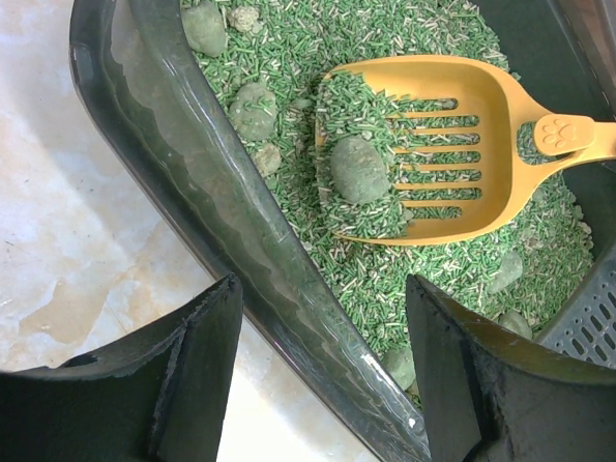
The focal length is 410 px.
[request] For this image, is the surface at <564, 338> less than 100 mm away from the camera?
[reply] No
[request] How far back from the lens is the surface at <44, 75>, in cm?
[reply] ~20.7 cm
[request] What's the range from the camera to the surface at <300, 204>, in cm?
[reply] ~22.7 cm
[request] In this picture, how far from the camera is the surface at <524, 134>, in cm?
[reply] ~20.1 cm
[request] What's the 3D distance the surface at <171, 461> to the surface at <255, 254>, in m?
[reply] ~0.086 m
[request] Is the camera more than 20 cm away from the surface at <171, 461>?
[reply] No
